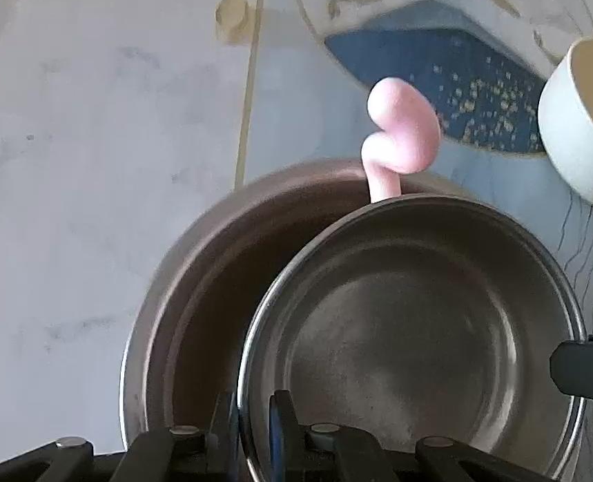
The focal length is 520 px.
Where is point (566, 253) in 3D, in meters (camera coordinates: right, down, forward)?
(0.162, 0.005, 0.281)

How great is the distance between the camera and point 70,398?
209 mm

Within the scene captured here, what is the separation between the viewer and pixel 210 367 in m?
0.180

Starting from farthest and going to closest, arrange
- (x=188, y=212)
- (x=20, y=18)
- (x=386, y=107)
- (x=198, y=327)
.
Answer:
1. (x=20, y=18)
2. (x=188, y=212)
3. (x=198, y=327)
4. (x=386, y=107)

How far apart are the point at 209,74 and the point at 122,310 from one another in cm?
14.2

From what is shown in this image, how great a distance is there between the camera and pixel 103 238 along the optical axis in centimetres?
23.8

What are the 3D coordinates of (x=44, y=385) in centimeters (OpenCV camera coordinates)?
(-11.4, 6.5, 20.8)

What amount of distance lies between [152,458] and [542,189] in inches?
11.14

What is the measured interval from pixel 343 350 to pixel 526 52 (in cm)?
28.8

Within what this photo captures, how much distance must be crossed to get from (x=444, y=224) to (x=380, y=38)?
0.195m

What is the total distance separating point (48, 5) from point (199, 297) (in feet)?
0.792

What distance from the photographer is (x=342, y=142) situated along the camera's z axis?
279mm

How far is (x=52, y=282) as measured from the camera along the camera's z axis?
226mm

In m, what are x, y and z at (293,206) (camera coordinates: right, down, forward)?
(-0.001, -0.013, 0.192)

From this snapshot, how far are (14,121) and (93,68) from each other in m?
0.055

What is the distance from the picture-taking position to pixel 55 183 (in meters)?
0.244

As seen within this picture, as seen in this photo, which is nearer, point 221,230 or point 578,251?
point 221,230

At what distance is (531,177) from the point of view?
0.296 metres

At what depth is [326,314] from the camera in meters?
0.171

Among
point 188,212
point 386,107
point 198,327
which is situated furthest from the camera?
point 188,212

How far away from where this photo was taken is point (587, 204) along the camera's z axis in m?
0.298

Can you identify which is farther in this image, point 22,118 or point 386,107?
point 22,118

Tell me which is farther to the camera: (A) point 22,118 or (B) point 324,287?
(A) point 22,118
